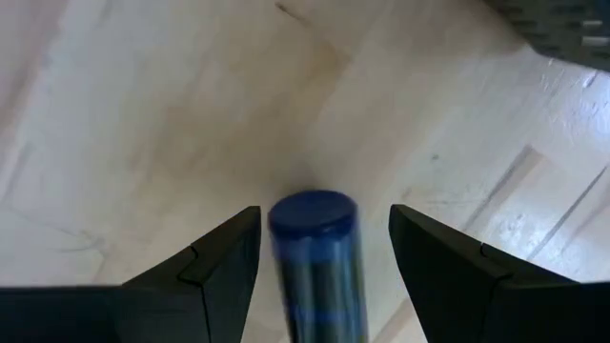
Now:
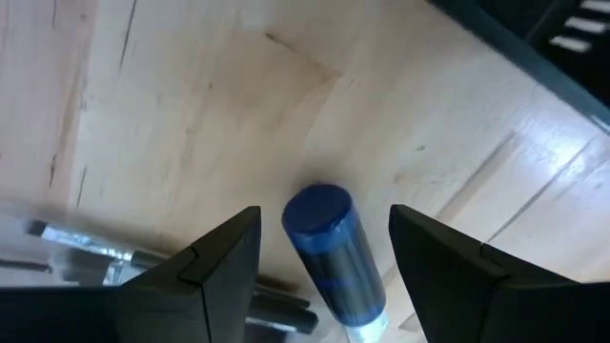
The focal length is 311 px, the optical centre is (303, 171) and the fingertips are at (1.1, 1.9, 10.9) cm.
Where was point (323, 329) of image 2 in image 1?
out of view
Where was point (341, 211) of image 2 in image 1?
[340, 218]
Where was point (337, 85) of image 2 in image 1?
[347, 73]
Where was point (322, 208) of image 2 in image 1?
[317, 210]
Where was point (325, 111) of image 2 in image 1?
[332, 102]
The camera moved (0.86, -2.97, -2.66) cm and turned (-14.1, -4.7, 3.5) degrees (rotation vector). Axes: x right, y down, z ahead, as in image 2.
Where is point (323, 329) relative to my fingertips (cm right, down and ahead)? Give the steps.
In image 1: out of view, so can't triangulate
Depth by eye ≈ 21.8 cm
Right of the camera = (x - centre x) × depth / focal length = (323 - 303) × 21.8 / 311 = 1.4 cm
Down from the camera = (y - centre y) × depth / focal length = (329 - 171) × 21.8 / 311 = 11.1 cm
Offset = (right, down, depth) - fingertips = (1.4, 11.1, 21.8) - (1.1, 1.9, 10.9) = (0.3, 9.2, 10.9) cm
Between the fingers? no
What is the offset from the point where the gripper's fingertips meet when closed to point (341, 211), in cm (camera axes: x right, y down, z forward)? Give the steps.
In image 1: (340, 218)
Lens distortion: small
With the camera's turn undone = (340, 218) rotated by (14.1, 4.7, -3.5) degrees = (366, 138)
Disparity in y = 138 - 211 = -73 px
Pixels from centre = 138 - 171 = -33 px
Depth = (focal length × move down - pixels from centre × move ahead) / disparity = (311 × (-2.97) - (-33) × (-2.66)) / (-73) = (-923.67 - 87.78) / (-73) = -1011.45 / (-73) = 13.9 cm
Right of the camera = (x - centre x) × depth / focal length = (341 - 303) × 13.9 / 311 = 1.7 cm
Down from the camera = (y - centre y) × depth / focal length = (211 - 171) × 13.9 / 311 = 1.8 cm
Offset = (right, down, depth) - fingertips = (1.7, 1.8, 13.9) - (1.1, 1.9, 10.9) = (0.6, -0.1, 3.0) cm
Between the fingers? no
